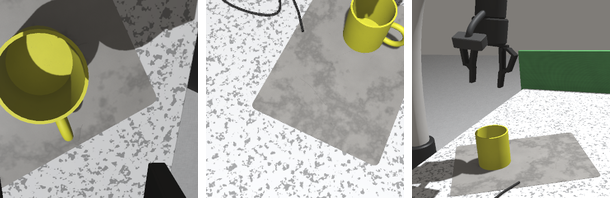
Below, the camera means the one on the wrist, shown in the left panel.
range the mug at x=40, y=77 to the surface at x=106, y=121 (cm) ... 9.6
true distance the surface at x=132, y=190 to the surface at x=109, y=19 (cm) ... 22.5
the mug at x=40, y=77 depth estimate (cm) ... 28.4
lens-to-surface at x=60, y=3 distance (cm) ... 27.0
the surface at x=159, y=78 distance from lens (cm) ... 32.2
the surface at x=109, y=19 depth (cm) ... 28.7
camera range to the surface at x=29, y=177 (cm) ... 32.2
